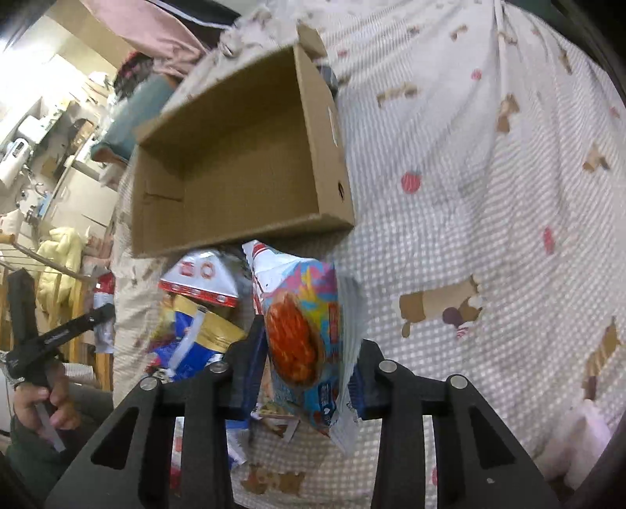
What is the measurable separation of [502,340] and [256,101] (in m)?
0.361

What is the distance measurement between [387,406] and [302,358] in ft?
0.134

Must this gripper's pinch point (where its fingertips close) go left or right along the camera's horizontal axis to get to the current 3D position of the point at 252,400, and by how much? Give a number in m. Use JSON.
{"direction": "left", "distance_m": 0.018}

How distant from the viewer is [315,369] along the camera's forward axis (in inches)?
3.62

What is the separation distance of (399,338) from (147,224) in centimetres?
35.0

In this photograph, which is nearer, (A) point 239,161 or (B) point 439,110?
(B) point 439,110

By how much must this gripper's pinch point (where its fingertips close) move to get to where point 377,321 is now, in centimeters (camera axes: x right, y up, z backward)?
(6.0, -1.4, -5.9)

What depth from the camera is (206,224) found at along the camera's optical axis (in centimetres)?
33.4

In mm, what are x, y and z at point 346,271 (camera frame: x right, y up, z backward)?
(39, -10, -216)

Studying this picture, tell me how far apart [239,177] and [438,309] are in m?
0.287

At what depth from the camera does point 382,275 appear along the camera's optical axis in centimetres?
19.9

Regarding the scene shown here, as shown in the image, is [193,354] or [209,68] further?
[209,68]

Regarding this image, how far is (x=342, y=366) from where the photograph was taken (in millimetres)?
91

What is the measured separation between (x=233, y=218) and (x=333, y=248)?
153 mm

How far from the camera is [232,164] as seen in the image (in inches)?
12.49

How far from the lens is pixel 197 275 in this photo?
0.210 m

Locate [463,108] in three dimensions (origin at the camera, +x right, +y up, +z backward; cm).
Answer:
(19.2, 18.1, -19.7)

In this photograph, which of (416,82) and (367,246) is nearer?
(367,246)

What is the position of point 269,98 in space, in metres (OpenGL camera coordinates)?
(-0.042, 0.201, -0.249)

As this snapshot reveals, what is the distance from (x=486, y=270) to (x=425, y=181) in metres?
0.105

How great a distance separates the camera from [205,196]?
339 millimetres

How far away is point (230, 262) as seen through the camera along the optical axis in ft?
0.721

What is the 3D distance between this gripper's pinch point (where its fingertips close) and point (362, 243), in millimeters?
115

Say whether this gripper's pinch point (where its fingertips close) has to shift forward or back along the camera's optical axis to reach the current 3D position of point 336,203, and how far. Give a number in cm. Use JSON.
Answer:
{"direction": "forward", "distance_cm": 5.9}

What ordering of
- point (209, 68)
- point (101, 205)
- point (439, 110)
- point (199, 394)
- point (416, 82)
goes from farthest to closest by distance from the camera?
point (101, 205)
point (209, 68)
point (416, 82)
point (439, 110)
point (199, 394)

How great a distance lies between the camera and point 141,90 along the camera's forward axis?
528 millimetres

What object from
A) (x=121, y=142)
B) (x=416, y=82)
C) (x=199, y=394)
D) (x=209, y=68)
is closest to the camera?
(x=199, y=394)
